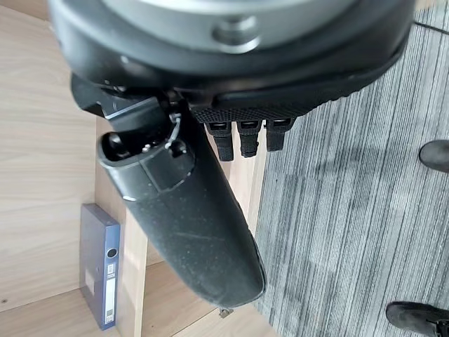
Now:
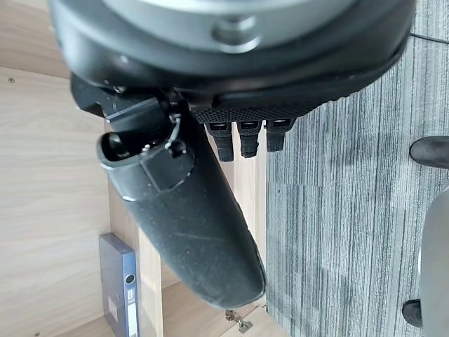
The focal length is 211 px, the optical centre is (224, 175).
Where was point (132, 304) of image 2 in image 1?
[112, 279]
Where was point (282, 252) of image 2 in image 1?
[271, 242]
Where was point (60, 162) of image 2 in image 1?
[45, 118]
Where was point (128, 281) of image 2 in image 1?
[109, 255]
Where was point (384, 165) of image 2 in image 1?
[390, 164]
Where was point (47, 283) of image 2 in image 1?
[19, 248]
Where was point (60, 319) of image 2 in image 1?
[31, 288]
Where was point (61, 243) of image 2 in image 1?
[38, 208]
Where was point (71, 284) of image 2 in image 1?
[46, 253]
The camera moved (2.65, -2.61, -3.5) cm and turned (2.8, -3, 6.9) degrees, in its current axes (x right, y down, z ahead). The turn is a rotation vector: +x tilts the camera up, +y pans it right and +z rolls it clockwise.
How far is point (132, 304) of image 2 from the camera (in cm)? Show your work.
Match in image 1: (112, 279)
Lens distortion: small
Corrected for the turn = (112, 279) rotated by (-2.8, 3, -6.9) degrees = (137, 302)
Parallax in x = 137 - 132 = 5 px, too small to triangulate
Depth by eye ≈ 55.2 cm
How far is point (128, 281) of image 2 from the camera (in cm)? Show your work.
Match in image 1: (109, 255)
Lens distortion: small
Corrected for the turn = (109, 255) rotated by (-2.8, 3, -6.9) degrees = (132, 277)
Parallax in x = 132 - 128 = 4 px, too small to triangulate
Depth by eye ≈ 54.2 cm
